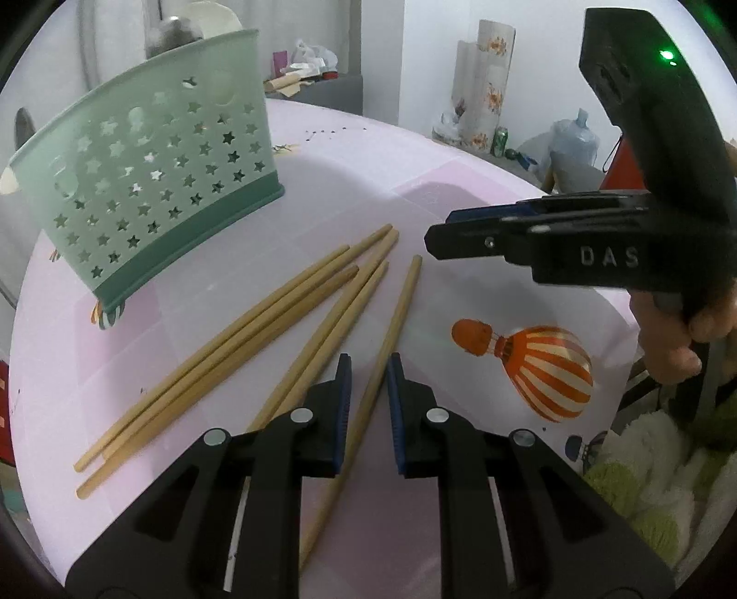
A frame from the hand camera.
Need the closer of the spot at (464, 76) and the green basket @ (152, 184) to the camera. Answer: the green basket @ (152, 184)
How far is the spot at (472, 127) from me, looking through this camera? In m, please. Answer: 1.338 metres
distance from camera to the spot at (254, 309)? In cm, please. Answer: 13.5 centimetres
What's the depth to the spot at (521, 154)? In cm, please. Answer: 133.9 centimetres
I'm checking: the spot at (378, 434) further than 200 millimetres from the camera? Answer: no
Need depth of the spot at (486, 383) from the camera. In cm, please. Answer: 11.3 centimetres
